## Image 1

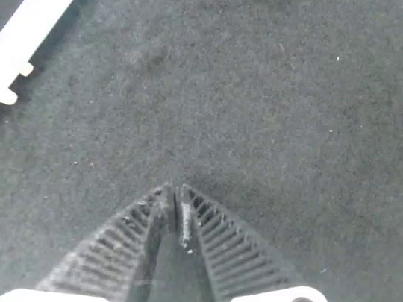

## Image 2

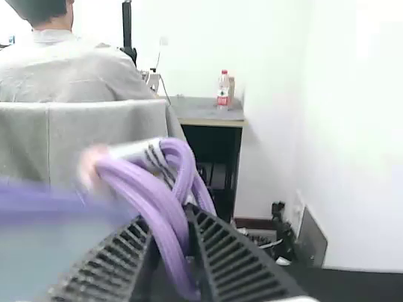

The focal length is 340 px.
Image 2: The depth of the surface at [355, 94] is 113.7 cm.
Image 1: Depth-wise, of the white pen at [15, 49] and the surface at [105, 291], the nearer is the surface at [105, 291].
